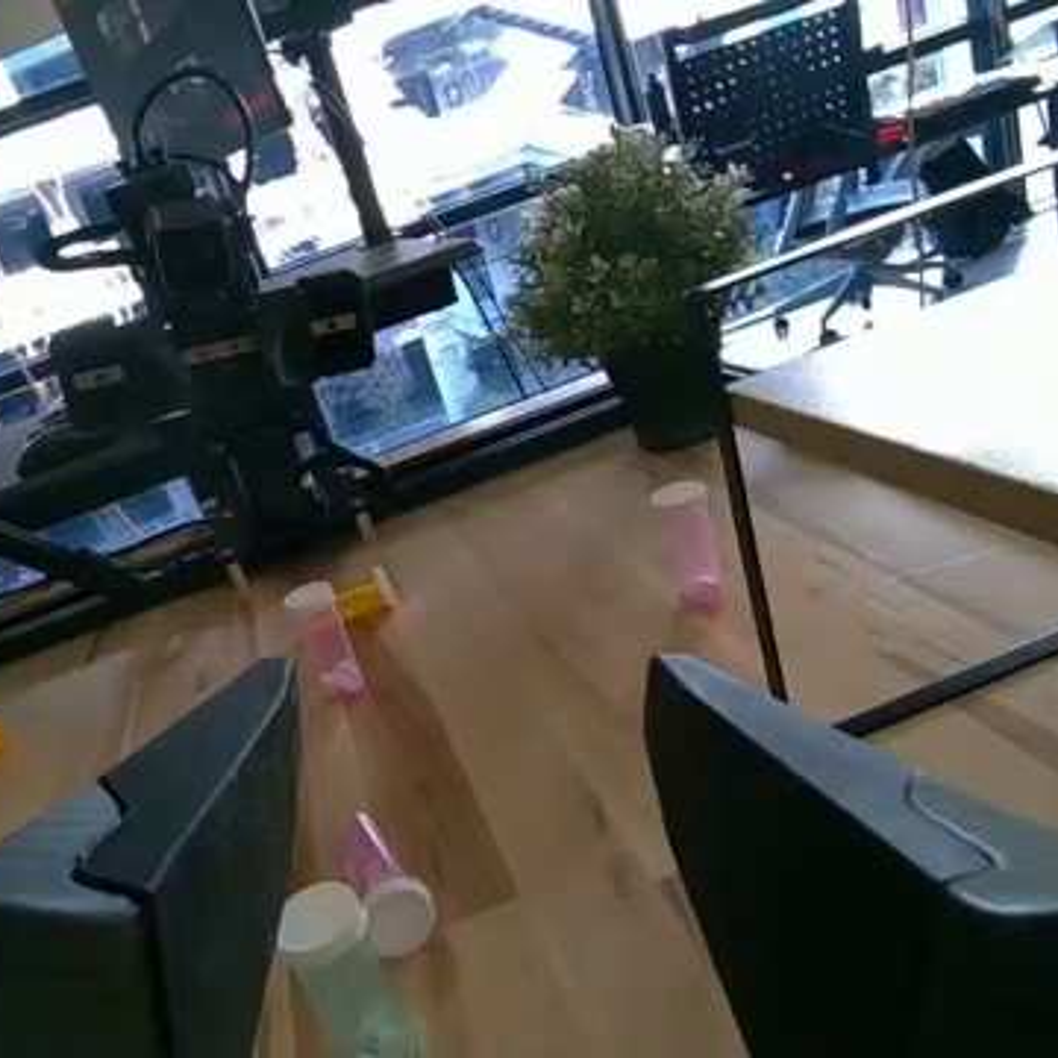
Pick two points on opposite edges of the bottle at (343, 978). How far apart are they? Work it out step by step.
True span ≈ 2.3 cm
Opposite edges: (307, 993), (381, 964)
Span in pixels = √((381 − 307)² + (993 − 964)²) = 79 px
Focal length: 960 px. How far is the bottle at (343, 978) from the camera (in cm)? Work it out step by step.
Depth = focal length × true span / span in pixels = 960 × 2.3 / 79 = 27.9 cm
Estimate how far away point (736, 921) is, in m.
0.086
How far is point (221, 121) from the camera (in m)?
1.172
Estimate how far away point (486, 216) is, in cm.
359.5
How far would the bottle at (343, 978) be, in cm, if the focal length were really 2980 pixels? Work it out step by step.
Depth = focal length × true span / span in pixels = 2980 × 2.3 / 79 = 86.8 cm
